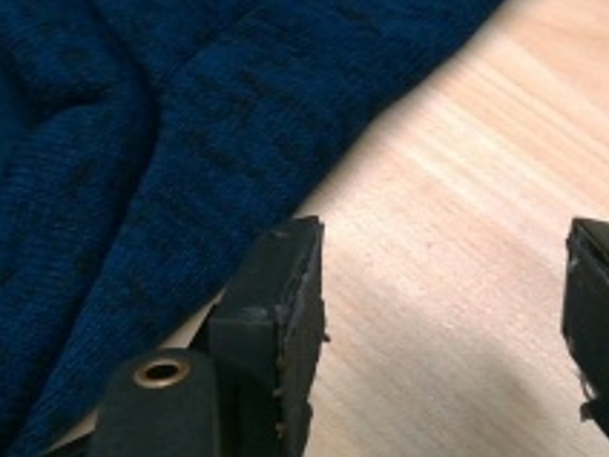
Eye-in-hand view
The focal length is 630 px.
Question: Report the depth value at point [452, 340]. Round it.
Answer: 5 in.

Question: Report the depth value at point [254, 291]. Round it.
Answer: 3 in.

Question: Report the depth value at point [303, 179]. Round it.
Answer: 5 in.

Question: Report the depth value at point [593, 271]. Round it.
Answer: 3 in.

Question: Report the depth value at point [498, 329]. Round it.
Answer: 5 in.

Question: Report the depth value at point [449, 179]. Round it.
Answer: 6 in.

